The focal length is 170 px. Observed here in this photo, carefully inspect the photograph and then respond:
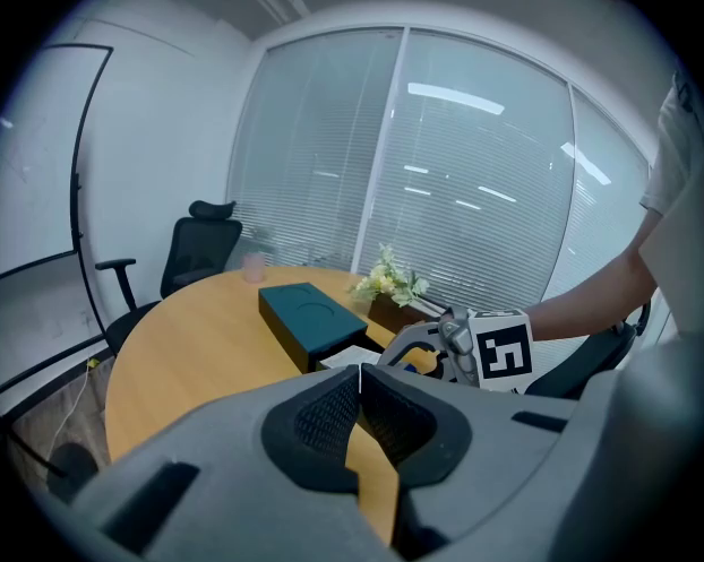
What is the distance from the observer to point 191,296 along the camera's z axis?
0.382 m

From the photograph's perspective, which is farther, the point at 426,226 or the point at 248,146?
the point at 248,146

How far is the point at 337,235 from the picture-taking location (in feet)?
2.960

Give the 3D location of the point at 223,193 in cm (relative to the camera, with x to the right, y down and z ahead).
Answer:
(-96.2, -65.4, 101.9)

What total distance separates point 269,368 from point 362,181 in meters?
0.861

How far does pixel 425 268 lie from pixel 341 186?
603 millimetres

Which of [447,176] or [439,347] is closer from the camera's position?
[439,347]

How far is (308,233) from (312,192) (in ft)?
0.758

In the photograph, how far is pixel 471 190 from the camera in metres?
0.648

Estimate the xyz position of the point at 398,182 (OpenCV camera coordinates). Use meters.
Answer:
(0.225, -0.470, 0.735)

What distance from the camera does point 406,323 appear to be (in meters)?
0.435

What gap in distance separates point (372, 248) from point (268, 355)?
692 mm

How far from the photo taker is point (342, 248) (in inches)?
36.03

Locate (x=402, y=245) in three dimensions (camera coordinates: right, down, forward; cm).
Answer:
(24.7, -17.2, 81.2)

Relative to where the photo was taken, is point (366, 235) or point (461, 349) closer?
point (461, 349)

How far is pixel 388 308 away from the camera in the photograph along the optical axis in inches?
18.18

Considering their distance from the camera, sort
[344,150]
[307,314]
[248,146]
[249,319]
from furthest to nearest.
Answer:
[248,146]
[344,150]
[249,319]
[307,314]

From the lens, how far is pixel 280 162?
0.867m

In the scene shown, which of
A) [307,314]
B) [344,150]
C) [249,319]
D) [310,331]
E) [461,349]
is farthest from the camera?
[344,150]

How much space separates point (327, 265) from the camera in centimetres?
96.6

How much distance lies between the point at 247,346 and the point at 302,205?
2.737ft

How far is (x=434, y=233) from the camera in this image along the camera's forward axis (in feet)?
2.475

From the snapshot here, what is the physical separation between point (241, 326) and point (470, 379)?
1.436 feet
